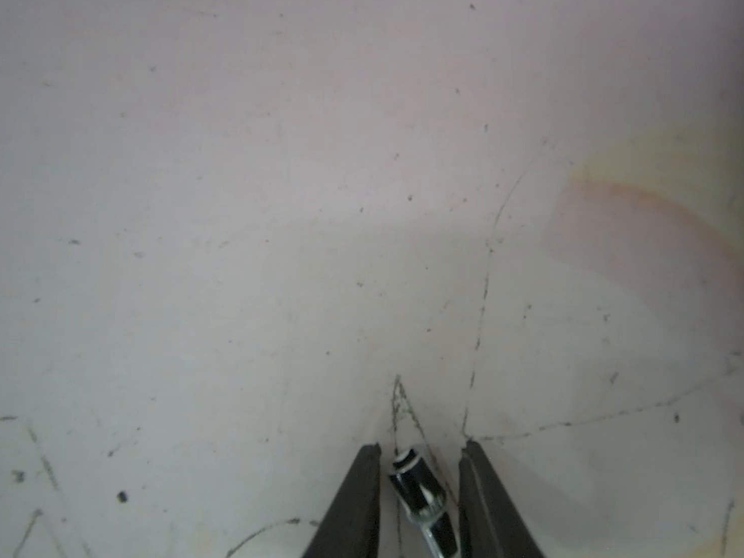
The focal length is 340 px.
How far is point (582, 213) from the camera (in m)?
0.106
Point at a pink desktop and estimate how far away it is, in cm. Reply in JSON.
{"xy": [251, 235], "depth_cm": 10.4}
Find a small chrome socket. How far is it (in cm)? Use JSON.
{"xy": [421, 496], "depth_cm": 9.5}
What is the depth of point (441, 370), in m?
0.102
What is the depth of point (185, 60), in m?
0.109
